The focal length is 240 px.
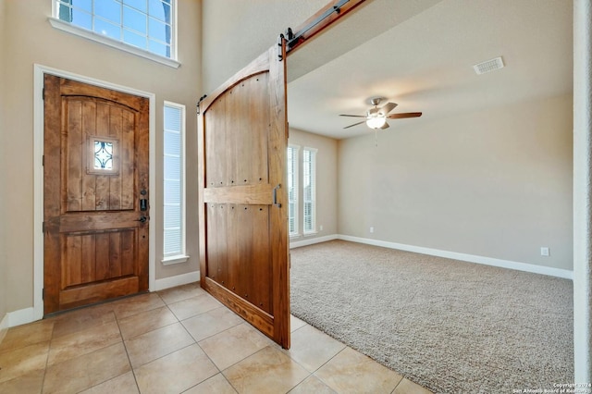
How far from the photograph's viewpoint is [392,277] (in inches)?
140

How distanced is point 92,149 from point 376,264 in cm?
427

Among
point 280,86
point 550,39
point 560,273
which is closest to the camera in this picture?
point 280,86

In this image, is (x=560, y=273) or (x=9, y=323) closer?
(x=9, y=323)

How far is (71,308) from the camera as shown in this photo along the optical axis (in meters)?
2.47

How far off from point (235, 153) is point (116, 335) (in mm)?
1923

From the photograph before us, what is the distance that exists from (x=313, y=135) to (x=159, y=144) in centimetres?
373

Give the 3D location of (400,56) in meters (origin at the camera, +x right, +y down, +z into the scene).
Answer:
(1.15, -1.54, 2.62)

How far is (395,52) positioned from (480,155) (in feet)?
9.75

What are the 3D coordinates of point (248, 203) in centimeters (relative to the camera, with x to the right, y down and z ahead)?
(-45, 6, 225)

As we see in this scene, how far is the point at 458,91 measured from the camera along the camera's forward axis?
11.3ft

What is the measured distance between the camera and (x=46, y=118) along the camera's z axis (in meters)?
2.33

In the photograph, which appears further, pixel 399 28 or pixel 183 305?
pixel 183 305

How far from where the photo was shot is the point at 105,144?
2.64 metres

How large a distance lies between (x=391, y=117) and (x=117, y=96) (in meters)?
3.72

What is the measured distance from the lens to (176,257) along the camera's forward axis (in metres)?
3.09

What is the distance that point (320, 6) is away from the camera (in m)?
1.70

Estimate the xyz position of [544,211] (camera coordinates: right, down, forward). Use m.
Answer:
(3.89, 0.22, 3.73)

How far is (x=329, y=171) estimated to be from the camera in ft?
20.8

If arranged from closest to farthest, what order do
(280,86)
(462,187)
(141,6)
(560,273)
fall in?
(280,86)
(141,6)
(560,273)
(462,187)

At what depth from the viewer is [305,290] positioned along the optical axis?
3.04m

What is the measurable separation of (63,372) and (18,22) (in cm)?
305
